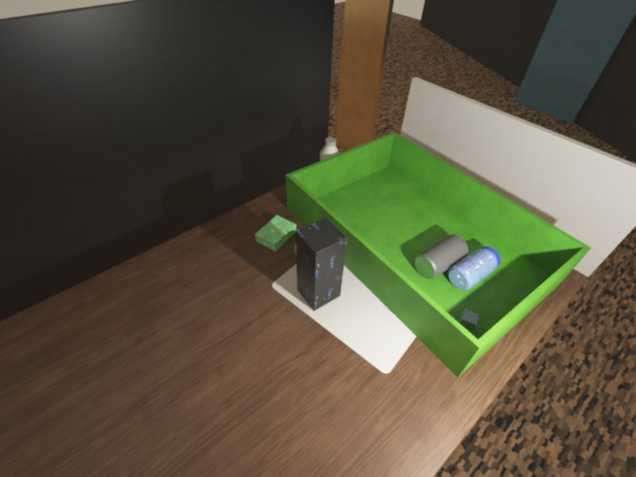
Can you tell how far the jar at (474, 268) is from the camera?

about 79.4 cm

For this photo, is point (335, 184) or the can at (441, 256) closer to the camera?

the can at (441, 256)

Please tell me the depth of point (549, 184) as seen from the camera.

about 105.8 cm

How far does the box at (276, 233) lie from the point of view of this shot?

about 90.5 cm

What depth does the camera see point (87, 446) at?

about 58.5 cm

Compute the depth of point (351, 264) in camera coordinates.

about 83.8 cm

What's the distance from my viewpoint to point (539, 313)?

about 78.8 cm

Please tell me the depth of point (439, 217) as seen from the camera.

about 100.0 cm

